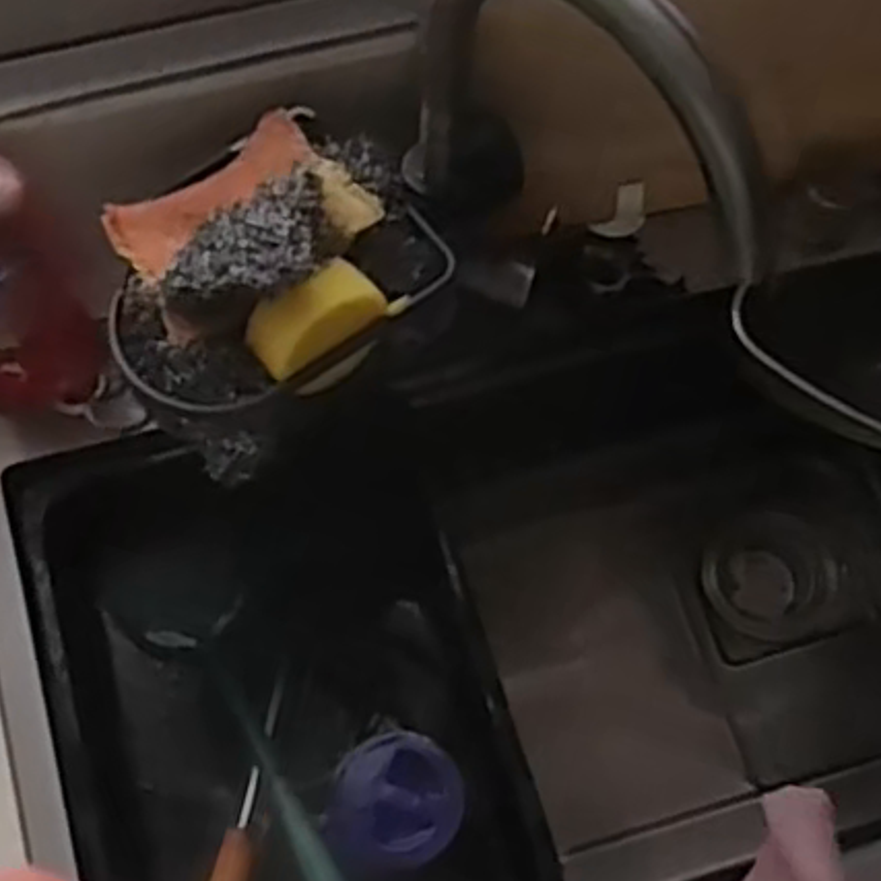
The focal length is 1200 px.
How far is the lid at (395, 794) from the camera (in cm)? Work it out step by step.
Edges: (395, 728), (395, 875)
Real size: about 9.1 cm
Size in pixels = 875 - 728 = 147 px
Distance from the camera = focal length * real size / size in pixels = 1200 * 9.1 / 147 = 74.3 cm
